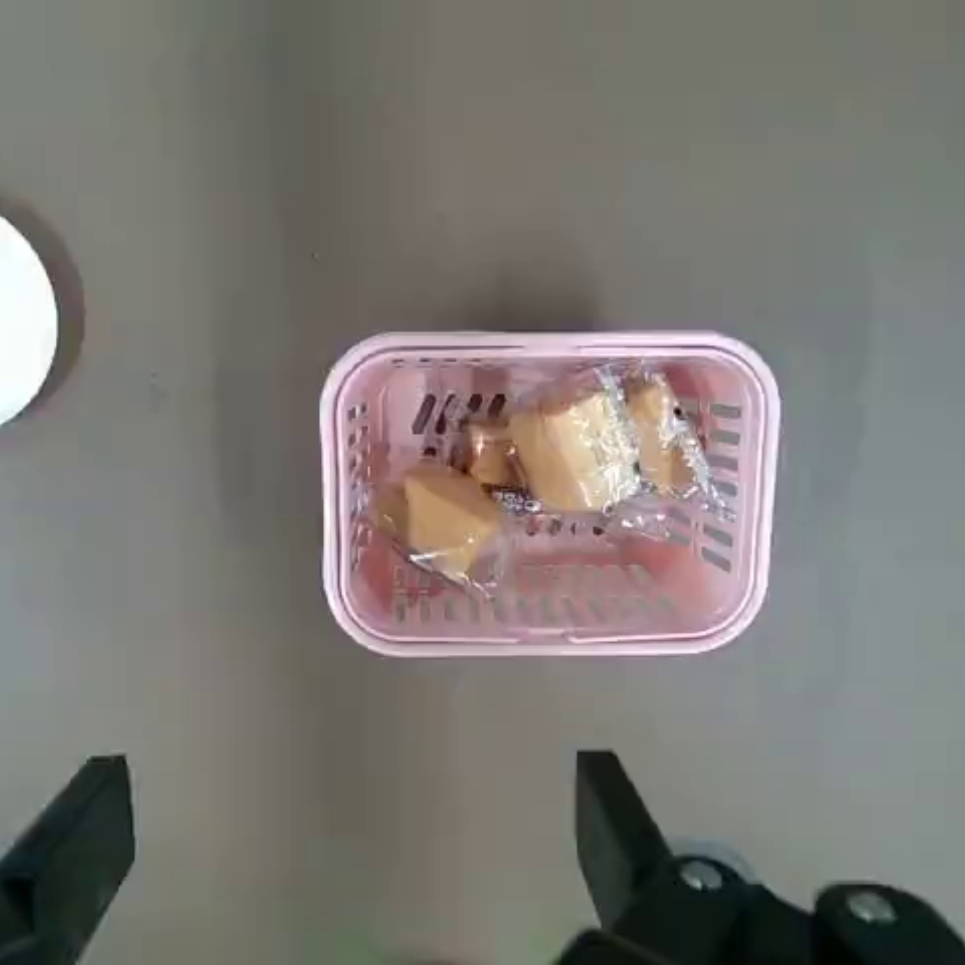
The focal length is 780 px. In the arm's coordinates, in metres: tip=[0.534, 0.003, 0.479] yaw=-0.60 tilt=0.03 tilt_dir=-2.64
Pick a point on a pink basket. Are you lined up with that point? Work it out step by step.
Pink basket: pixel (590, 592)
Going straight down, the gripper lands at: (400, 485)
Offset right in the image: about 0.139 m
Offset up in the image: about -0.084 m
Image right, in the arm's axes = (cos(yaw), sin(yaw)) = (cos(-0.60), sin(-0.60)) = (0.825, -0.565)
Image up, in the arm's axes = (-sin(yaw), cos(yaw)) = (0.565, 0.825)
Move = offset right * image right + offset up * image up = 0.139 * (0.825, -0.565) + (-0.084) * (0.565, 0.825) = (0.067, -0.148) m
Target = tip + move = (0.534, 0.003) + (0.067, -0.148) = (0.601, -0.145) m
Length of the move = sqrt(0.067^2 + (-0.148)^2) = 0.162 m
Lined up (within 0.02 m)? 0.162 >= 0.02, so no
